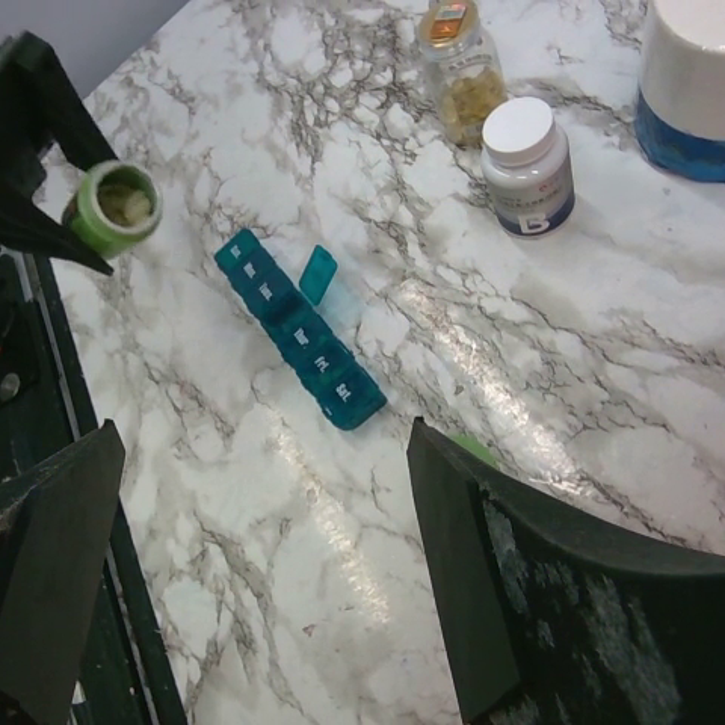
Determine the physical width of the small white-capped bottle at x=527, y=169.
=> 0.048 m
